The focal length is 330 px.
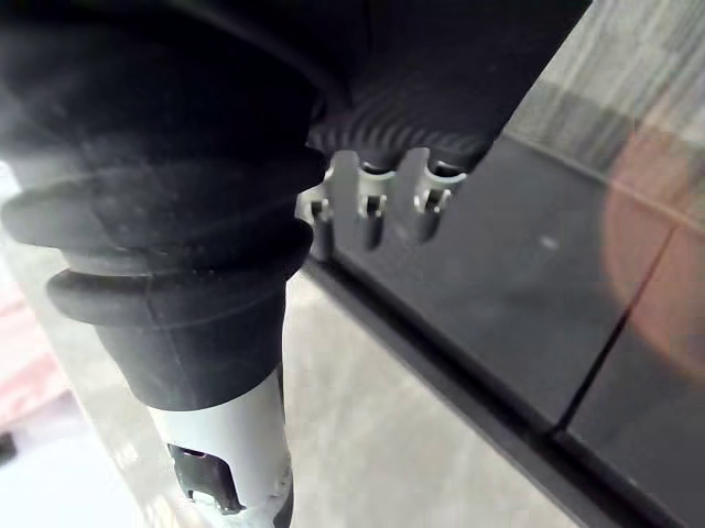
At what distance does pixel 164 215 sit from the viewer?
0.155 feet

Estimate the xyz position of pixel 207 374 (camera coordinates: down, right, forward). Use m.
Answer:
(0.018, -0.025, 0.061)

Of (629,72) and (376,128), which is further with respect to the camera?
(629,72)

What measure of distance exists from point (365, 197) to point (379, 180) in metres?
0.010

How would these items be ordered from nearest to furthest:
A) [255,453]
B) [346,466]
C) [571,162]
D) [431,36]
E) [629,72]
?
[431,36] → [255,453] → [346,466] → [629,72] → [571,162]

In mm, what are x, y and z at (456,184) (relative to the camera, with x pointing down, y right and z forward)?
(-36, 44, 130)

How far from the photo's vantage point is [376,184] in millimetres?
151

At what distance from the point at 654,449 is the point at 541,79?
0.589 m

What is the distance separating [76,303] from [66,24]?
0.126ft

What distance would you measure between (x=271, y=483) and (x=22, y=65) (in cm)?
8.7

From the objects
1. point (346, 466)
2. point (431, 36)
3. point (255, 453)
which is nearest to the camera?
point (431, 36)

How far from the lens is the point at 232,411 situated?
0.067 metres

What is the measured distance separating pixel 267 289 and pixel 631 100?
0.687 meters

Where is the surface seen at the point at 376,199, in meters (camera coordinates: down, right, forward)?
(-0.036, 0.014, 0.155)

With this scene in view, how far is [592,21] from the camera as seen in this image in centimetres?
48.5

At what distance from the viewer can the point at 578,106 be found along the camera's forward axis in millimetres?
555

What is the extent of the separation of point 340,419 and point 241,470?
1.189 feet

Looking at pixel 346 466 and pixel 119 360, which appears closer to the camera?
pixel 119 360

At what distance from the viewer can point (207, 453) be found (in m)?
0.069

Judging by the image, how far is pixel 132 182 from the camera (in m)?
0.044

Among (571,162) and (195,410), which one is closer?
(195,410)

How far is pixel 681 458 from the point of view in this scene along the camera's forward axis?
230 millimetres

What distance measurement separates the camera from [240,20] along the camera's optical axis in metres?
0.041
